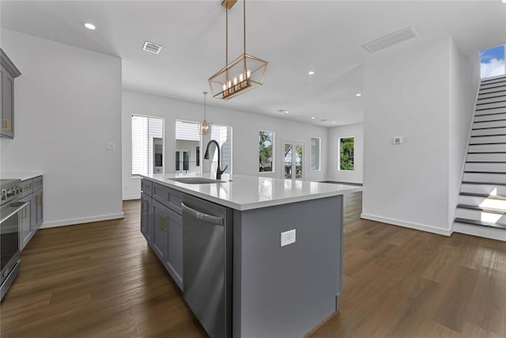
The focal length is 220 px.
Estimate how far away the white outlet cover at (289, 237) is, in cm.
125.8
